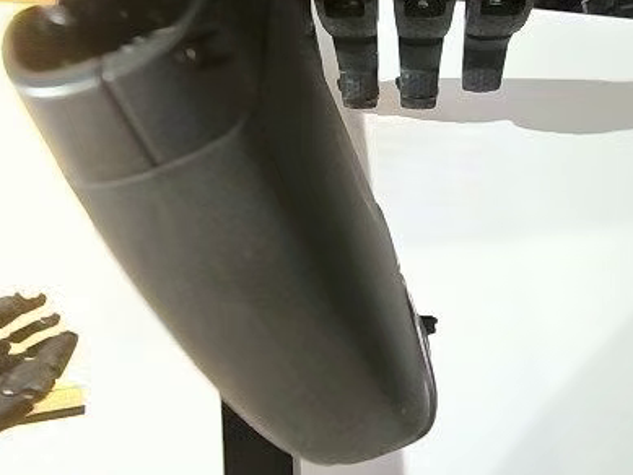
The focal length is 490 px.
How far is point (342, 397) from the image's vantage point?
7.9cm

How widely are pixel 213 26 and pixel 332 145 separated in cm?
2.0

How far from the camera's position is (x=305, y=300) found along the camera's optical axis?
64 mm

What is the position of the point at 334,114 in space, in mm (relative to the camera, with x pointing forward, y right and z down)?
(61, 2, -16)

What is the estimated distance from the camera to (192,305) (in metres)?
0.06

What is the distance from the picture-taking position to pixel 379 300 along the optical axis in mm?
73

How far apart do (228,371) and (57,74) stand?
0.147 feet

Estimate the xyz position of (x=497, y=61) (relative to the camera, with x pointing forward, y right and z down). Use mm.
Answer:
(150, 59, -58)

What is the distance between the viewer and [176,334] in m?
0.07

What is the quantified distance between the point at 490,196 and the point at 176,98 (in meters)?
0.22

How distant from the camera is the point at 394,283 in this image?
0.254 ft

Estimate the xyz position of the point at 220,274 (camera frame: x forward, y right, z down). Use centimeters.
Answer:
(5.9, -1.1, 0.4)

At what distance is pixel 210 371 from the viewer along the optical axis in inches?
2.98

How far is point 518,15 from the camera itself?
12.2 cm

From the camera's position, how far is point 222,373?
75mm

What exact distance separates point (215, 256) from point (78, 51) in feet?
0.08
